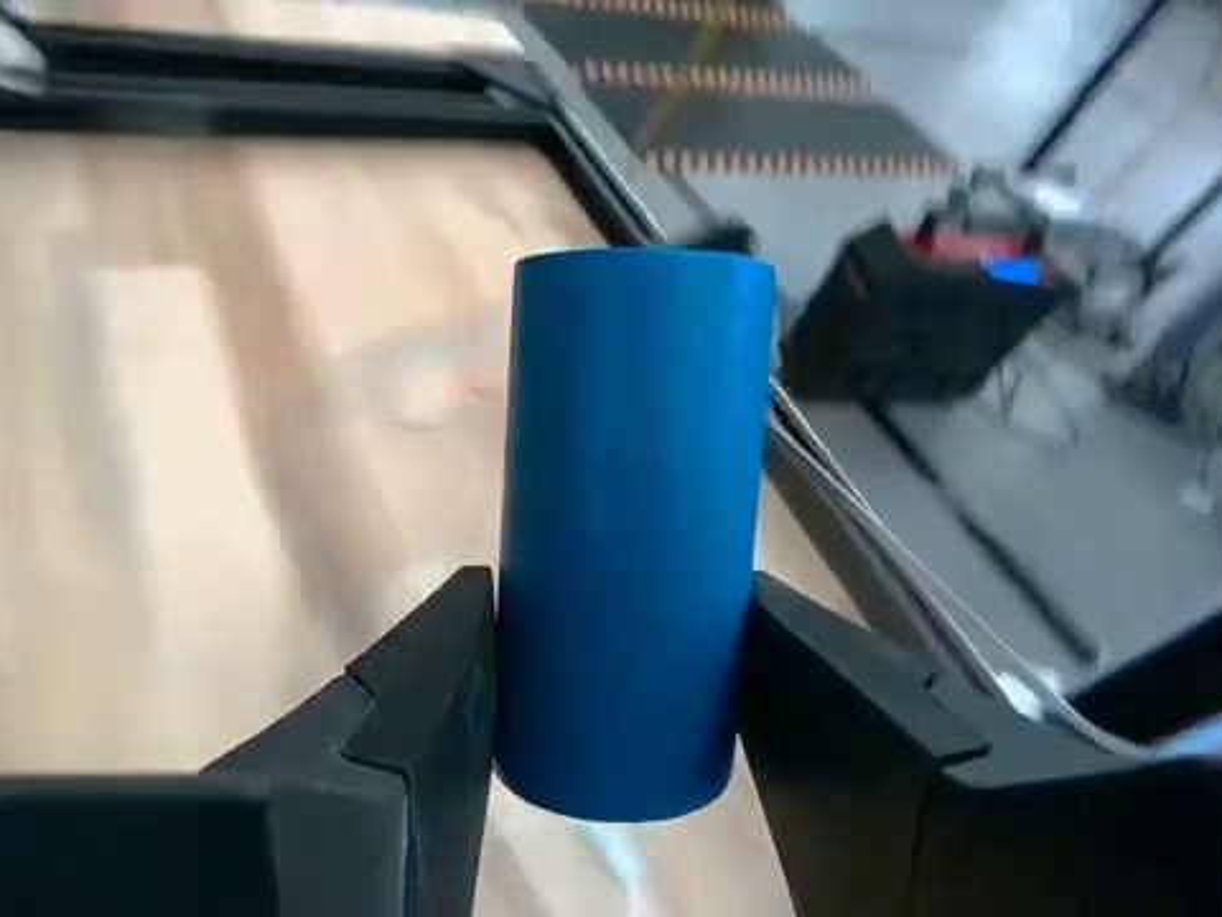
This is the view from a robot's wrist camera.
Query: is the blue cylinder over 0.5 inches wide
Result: yep
